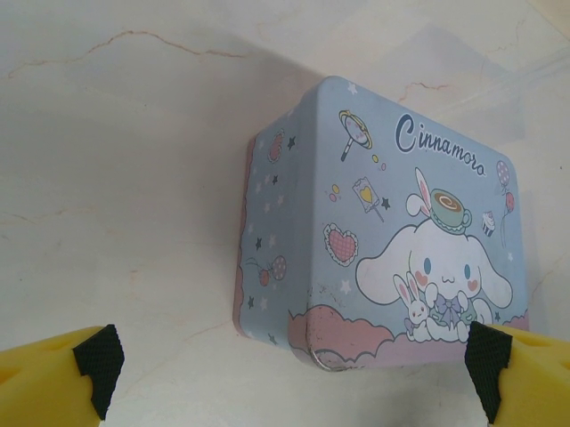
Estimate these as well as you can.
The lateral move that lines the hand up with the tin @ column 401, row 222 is 2.1in to the right.
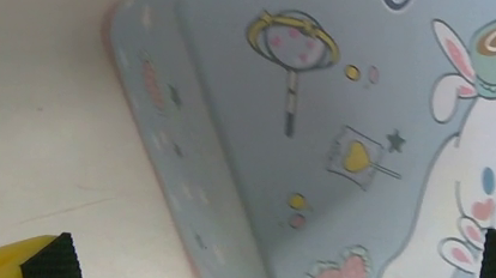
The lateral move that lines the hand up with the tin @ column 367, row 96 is 0.8in to the right.
